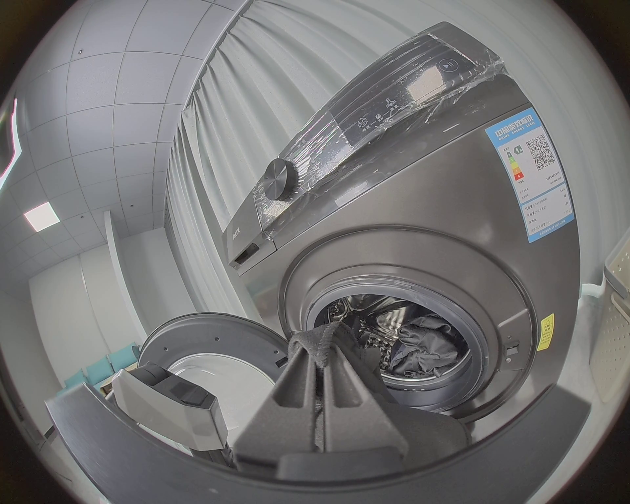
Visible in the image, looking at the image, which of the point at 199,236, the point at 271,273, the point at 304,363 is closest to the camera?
the point at 304,363

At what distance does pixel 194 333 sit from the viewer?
29.4cm

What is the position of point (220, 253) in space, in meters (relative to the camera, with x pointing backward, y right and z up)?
(-1.265, -0.770, -0.019)

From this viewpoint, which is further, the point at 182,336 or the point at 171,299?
the point at 171,299

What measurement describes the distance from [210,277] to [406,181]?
6.082 feet

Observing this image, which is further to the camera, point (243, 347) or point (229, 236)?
point (229, 236)

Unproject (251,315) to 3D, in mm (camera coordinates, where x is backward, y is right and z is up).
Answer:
(-1300, -526, -523)

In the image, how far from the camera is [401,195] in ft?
0.51

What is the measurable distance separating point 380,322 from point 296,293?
40.2 centimetres

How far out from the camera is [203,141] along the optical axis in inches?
46.11

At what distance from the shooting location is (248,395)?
0.969 feet

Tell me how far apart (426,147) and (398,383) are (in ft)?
1.51

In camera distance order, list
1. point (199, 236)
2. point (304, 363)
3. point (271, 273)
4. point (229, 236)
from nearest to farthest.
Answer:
point (304, 363) < point (271, 273) < point (229, 236) < point (199, 236)

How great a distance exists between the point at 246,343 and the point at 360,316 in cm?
42.7

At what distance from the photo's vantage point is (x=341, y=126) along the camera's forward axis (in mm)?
162

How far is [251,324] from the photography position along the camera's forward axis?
1.125 feet

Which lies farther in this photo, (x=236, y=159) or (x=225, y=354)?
(x=236, y=159)

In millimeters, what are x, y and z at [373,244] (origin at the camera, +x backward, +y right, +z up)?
(-197, 69, 8)

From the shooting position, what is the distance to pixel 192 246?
1.70 metres

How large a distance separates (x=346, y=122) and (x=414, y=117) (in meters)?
0.07

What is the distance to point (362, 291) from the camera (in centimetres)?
22.2

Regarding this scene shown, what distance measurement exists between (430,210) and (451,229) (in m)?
0.03

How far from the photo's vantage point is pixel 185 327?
0.953 feet
